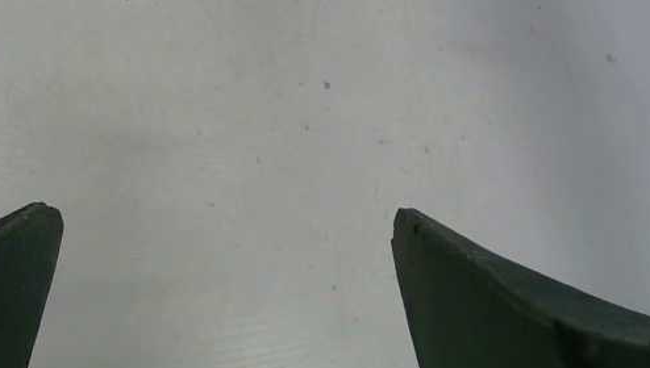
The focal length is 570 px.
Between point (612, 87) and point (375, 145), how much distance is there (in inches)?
14.15

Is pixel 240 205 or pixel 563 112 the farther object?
pixel 563 112

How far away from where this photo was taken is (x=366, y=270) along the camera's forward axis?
0.341 meters

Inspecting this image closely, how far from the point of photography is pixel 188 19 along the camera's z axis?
0.272 meters

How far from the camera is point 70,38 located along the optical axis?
0.230 metres

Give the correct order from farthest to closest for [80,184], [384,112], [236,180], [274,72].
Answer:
1. [384,112]
2. [274,72]
3. [236,180]
4. [80,184]

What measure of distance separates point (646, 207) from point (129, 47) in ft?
1.843

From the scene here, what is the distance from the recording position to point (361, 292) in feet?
1.102

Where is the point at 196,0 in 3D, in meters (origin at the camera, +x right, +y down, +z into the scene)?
(-0.065, -0.092, 0.276)

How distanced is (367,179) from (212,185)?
10.9cm

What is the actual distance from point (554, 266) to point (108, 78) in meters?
0.387

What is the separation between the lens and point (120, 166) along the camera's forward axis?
0.791ft

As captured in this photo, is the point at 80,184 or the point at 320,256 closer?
the point at 80,184

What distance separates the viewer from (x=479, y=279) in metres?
0.099

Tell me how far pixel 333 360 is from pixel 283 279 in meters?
0.056

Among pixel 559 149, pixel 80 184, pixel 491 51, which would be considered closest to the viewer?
pixel 80 184

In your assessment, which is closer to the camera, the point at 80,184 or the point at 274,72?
the point at 80,184

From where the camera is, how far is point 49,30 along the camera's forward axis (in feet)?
0.734

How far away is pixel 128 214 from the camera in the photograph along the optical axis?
24.2 centimetres

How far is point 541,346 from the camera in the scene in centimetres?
8.0

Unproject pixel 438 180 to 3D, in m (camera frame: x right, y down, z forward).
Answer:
(0.074, -0.003, 0.395)

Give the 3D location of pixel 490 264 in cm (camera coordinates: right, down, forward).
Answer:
(2.8, 1.4, 10.6)

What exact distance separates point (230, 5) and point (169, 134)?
8.1 centimetres
